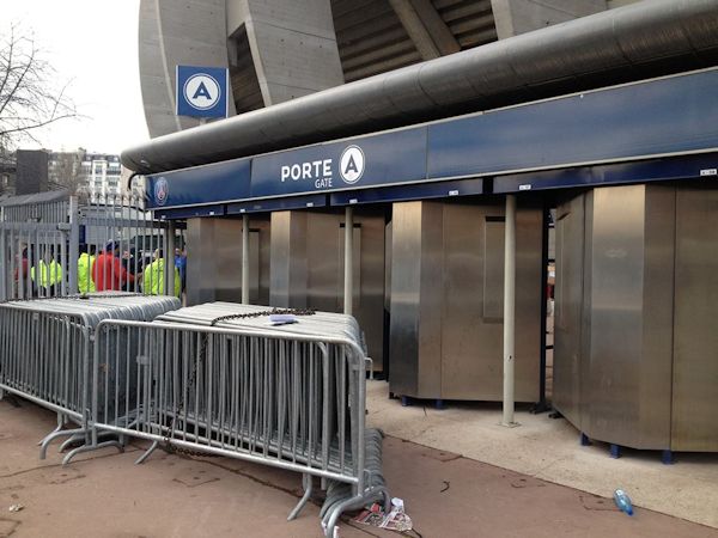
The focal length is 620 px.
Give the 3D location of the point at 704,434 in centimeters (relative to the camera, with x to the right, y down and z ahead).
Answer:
(276, 132, 499)

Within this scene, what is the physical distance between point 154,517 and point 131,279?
25.8ft

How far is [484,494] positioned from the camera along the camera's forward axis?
14.4 ft

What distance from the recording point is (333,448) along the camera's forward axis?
4.14 m

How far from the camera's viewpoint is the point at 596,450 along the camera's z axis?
17.7ft

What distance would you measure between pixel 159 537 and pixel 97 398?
198 cm

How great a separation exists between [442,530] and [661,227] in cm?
296

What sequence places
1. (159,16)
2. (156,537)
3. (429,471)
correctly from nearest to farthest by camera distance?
(156,537) < (429,471) < (159,16)

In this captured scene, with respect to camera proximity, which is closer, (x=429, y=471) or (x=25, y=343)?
(x=429, y=471)

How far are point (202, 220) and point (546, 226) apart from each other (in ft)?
20.1

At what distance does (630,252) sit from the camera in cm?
505

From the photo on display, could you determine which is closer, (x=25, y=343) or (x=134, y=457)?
(x=134, y=457)

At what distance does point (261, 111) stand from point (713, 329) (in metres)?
6.21

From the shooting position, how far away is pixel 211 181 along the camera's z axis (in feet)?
33.0

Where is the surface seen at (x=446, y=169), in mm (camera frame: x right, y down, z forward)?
(886, -1006, 6289)

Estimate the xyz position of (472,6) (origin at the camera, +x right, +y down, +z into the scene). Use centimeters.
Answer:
(276, -641, 1525)

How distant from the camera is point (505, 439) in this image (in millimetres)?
5777

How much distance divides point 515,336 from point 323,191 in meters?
2.97

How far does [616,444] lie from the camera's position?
514 centimetres

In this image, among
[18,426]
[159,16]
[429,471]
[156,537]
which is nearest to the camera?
[156,537]

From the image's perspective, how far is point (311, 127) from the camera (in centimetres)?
812

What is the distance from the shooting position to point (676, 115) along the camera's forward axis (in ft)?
15.0

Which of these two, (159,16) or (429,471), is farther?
(159,16)
